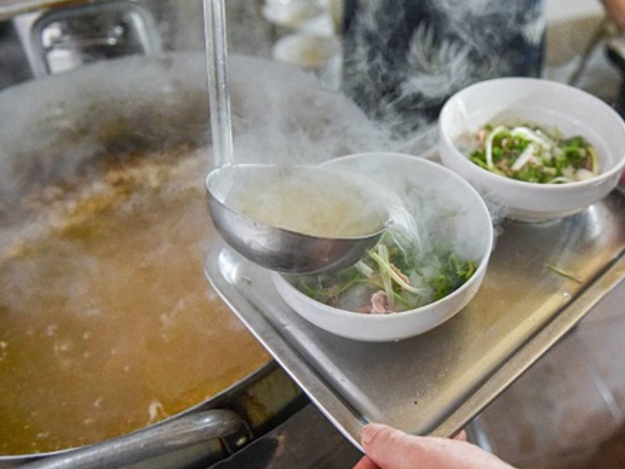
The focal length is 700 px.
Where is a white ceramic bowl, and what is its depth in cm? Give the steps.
Location: (435, 221)
Opposite edges: (347, 335), (455, 176)
Apparent size = √((455 - 347)² + (335 - 176)²) = 192 px
Physical size ≈ 17.7 cm
Depth = focal length · physical size / apparent size = 700 · 17.7 / 192 = 64.5 cm
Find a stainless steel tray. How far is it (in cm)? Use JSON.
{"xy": [467, 339], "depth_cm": 59.2}
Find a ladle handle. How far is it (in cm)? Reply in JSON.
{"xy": [216, 42], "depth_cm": 58.1}
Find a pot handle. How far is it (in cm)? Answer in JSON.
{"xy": [133, 458], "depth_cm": 55.5}
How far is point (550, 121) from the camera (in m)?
0.790
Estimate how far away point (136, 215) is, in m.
0.855
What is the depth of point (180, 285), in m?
0.774
